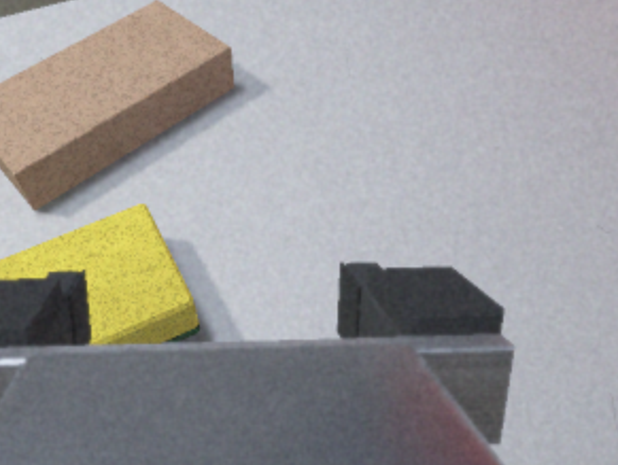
Report the depth value at the sponge seen at (117, 279). 27.0 cm
At what distance from the camera does the box seen at (98, 100) appear? 34.4 cm
How far back from the lens is point (92, 289)? 26.5 cm
Guess how far point (192, 147) is from the lens. 37.2 cm
Could you estimate how far point (402, 109) is from the camera? 40.1 cm
Please report the distance between the lens and point (519, 200). 35.7 cm
